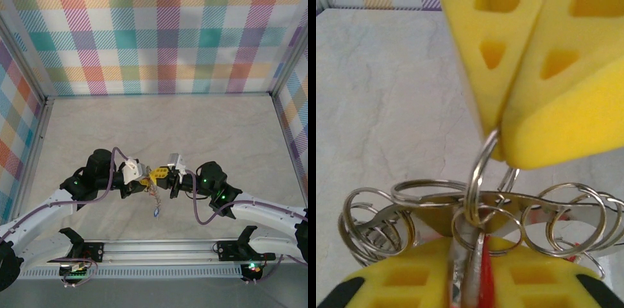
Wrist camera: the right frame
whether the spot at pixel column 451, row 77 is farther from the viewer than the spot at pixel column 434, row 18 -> No.
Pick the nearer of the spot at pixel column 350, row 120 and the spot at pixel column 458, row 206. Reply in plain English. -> The closer one is the spot at pixel column 458, row 206.
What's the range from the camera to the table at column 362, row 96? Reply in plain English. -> It's 440 mm away.
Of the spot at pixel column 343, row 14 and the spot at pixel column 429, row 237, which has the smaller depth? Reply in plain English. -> It looks like the spot at pixel column 429, row 237 is nearer.
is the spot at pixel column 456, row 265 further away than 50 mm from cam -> Yes.
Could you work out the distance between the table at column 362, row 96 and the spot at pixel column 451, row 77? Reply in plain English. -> Approximately 163 mm.
